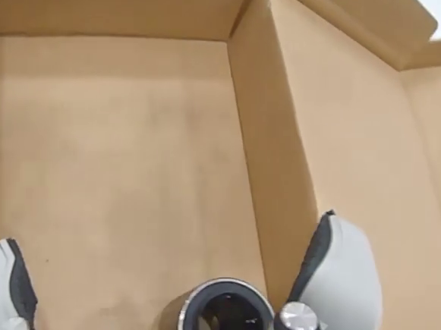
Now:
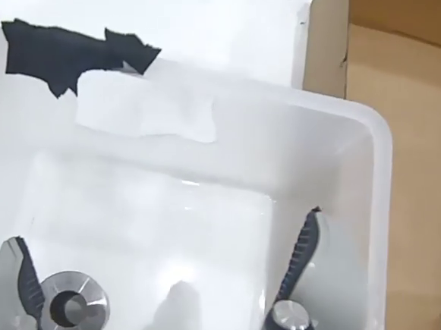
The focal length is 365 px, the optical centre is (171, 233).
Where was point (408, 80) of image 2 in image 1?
[95, 80]
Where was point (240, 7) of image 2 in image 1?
out of view
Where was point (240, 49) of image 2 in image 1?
out of view
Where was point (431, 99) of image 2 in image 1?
[124, 93]
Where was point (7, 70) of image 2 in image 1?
out of view
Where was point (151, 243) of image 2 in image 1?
out of view
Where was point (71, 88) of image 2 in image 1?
out of view
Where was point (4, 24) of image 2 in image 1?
out of view
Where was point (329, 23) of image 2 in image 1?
out of view
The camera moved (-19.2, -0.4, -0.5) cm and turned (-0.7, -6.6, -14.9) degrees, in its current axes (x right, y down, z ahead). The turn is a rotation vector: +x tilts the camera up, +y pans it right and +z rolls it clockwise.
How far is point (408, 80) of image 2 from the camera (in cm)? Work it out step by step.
Same point in image 1: (95, 80)
Lens distortion: too large to triangulate
Estimated depth ≈ 29.1 cm
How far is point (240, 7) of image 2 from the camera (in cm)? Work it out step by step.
Same point in image 1: out of view, so can't triangulate
Estimated depth ≈ 29.3 cm
